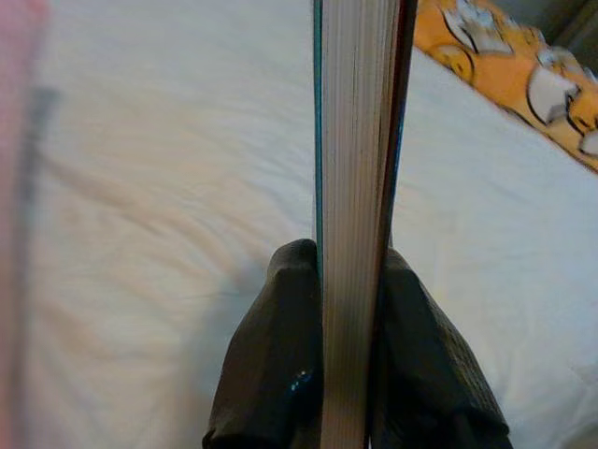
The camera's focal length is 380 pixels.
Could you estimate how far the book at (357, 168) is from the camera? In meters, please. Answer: 0.066 meters
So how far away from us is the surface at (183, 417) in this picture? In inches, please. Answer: 8.8 inches
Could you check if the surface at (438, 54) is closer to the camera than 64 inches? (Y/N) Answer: Y
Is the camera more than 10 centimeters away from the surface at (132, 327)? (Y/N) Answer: Y
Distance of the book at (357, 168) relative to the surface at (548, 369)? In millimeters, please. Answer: 391 millimeters
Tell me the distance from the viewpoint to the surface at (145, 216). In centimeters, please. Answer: 30.2 centimeters
